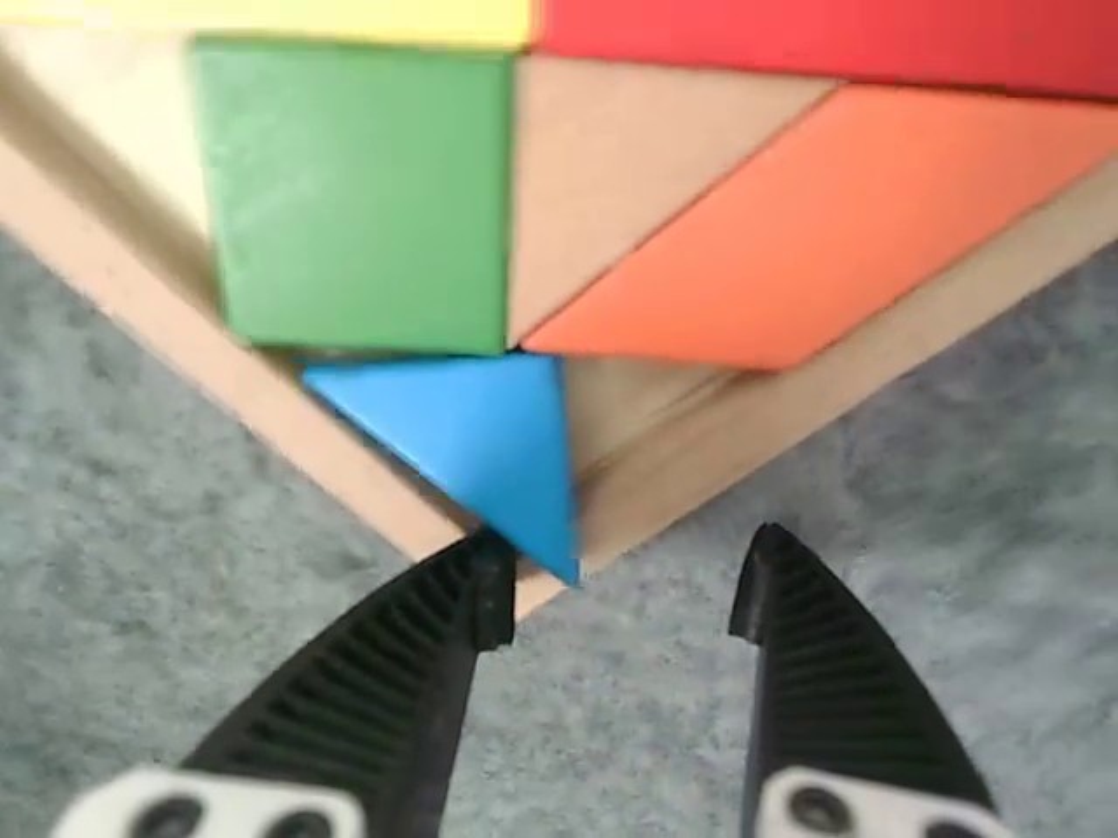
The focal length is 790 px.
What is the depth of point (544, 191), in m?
0.101
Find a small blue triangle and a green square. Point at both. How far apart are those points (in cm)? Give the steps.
Small blue triangle: at (479, 423), depth ≈ 11.5 cm
Green square: at (355, 157), depth ≈ 9.8 cm
Gap in the image plane ≈ 3.6 cm
Depth gap = 11.5 − 9.8 = 1.7 cm
Distance = √(gap in the image plane² + depth gap²) = √(3.6² + 1.7²) = 4.0 cm
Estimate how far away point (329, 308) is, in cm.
10.8
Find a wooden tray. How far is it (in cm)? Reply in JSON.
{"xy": [98, 157], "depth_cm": 10.4}
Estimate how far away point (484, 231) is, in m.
0.103
